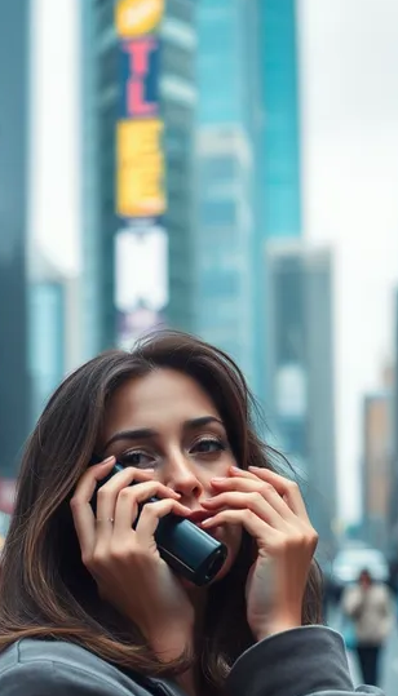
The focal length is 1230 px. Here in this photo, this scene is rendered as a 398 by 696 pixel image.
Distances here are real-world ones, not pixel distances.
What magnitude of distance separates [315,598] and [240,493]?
316 mm

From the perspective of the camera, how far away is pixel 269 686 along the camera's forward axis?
1.61 m

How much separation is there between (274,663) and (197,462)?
0.38m

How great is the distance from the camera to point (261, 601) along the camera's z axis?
1.70 m

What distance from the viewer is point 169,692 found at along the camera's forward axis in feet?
5.40

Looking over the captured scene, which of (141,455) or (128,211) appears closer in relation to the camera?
(141,455)

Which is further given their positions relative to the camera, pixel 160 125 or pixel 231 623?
pixel 160 125

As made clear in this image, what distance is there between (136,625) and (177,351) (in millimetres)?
476

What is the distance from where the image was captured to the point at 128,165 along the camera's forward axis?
76.0m

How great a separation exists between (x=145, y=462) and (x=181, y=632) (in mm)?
270

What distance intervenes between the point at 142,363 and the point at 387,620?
11345 mm

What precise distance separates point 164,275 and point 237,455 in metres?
71.7

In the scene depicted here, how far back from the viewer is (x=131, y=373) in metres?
1.94

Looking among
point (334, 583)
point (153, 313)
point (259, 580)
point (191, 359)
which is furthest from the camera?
point (153, 313)

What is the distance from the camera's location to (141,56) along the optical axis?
3042 inches

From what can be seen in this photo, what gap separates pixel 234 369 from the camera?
2.07 m

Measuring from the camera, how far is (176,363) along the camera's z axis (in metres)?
2.01

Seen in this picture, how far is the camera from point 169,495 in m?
1.77

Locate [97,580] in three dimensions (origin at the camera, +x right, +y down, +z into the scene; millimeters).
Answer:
(-146, 334, 1754)

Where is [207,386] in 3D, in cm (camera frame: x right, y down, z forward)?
(1, 6, 203)

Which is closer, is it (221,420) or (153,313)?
(221,420)

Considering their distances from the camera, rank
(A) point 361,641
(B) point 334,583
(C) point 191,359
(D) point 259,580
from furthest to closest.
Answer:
(B) point 334,583
(A) point 361,641
(C) point 191,359
(D) point 259,580

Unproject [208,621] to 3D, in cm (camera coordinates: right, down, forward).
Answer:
(2, 44, 198)
